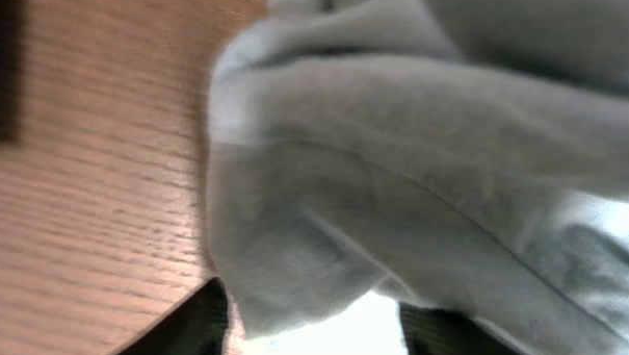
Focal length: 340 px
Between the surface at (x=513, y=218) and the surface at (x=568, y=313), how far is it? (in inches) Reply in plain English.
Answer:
The distance of the surface at (x=568, y=313) from the surface at (x=513, y=218) is about 1.1 inches.
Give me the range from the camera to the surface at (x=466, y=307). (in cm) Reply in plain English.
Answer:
The distance between the lens and the surface at (x=466, y=307) is 7.9 centimetres.
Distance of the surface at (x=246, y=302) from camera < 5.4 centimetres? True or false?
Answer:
false
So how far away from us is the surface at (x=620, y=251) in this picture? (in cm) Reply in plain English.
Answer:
From the viewpoint of this photo, the surface at (x=620, y=251) is 8.6 centimetres away.
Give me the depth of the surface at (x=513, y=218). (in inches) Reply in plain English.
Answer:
Measured from the camera, the surface at (x=513, y=218) is 3.3 inches away.
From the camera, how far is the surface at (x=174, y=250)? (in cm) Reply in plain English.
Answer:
Along the camera's viewing axis, the surface at (x=174, y=250) is 10.0 centimetres out.
